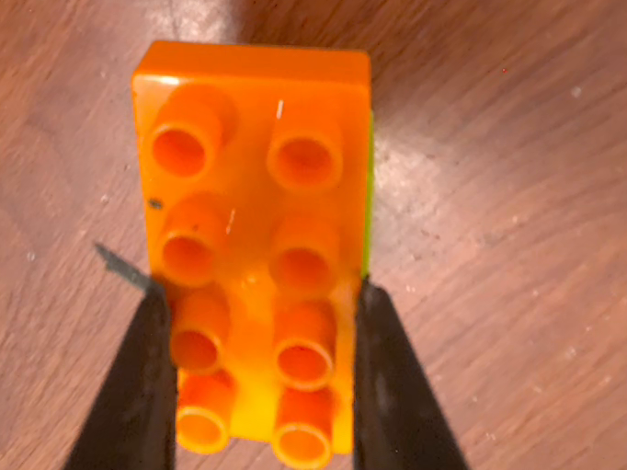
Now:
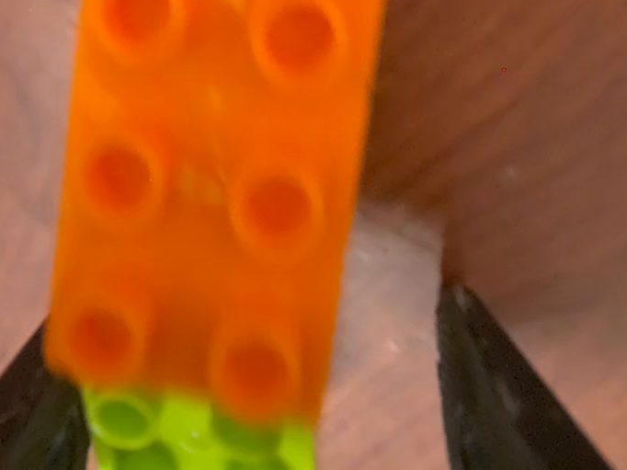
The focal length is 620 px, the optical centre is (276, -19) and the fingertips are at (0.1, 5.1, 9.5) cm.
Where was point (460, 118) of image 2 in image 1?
[538, 45]
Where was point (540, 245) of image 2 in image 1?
[601, 152]
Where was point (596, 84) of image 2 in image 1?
out of view
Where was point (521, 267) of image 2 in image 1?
[585, 170]
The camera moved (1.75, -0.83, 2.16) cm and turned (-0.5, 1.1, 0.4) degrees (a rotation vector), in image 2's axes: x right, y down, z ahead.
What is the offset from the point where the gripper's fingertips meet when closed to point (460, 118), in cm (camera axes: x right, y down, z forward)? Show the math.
Same point in image 1: (538, 45)
Lens distortion: small
Without the rotation = (538, 45) rotated by (0.5, -1.1, -0.4) degrees = (524, 37)
Shift in y = 37 − 118 = -81 px
Pixels from centre = 37 − (-19) = 56 px
Depth = (focal length × move down − pixels from centre × move ahead) ÷ shift = (620 × (-0.83) − 56 × 2.16) ÷ (-81) = (-514.6 − 120.96) ÷ (-81) = -635.56 ÷ (-81) = 7.8 cm
Right of the camera = (x − centre x) × depth ÷ focal length = (460 − 276) × 7.8 ÷ 620 = 2.3 cm
Down from the camera = (y − centre y) × depth ÷ focal length = (118 − (-19)) × 7.8 ÷ 620 = 1.7 cm
Offset = (right, down, depth) − fingertips = (2.3, 1.7, 7.8) − (0.1, 5.1, 9.5) = (2.2, -3.4, -1.7) cm
Between the fingers? no
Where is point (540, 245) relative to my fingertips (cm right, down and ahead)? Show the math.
Same point in image 1: (601, 152)
Lens distortion: small
Without the rotation = (601, 152) rotated by (0.5, -1.1, -0.4) degrees = (586, 142)
Shift in y = 142 − 245 = -103 px
Pixels from centre = 142 − (-19) = 161 px
Depth = (focal length × move down − pixels from centre × move ahead) ÷ shift = (620 × (-0.83) − 161 × 2.16) ÷ (-103) = (-514.6 − 347.76) ÷ (-103) = -862.36 ÷ (-103) = 8.4 cm
Right of the camera ≈ 3.6 cm
Down from the camera ≈ 3.3 cm
Offset = (right, down, depth) − fingertips = (3.6, 3.3, 8.4) − (0.1, 5.1, 9.5) = (3.5, -1.8, -1.1) cm
Between the fingers? no
